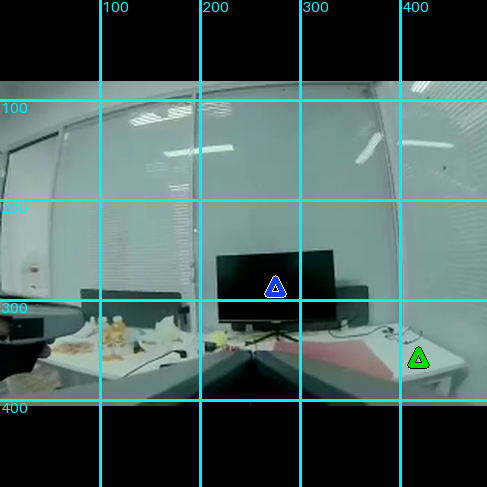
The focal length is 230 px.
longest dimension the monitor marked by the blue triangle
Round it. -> 0.61 metres
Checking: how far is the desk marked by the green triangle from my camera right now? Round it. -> 0.79 metres
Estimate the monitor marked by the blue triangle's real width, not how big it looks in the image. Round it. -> 0.35 metres
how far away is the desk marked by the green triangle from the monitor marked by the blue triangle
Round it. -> 0.74 metres
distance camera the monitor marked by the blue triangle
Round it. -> 1.17 metres
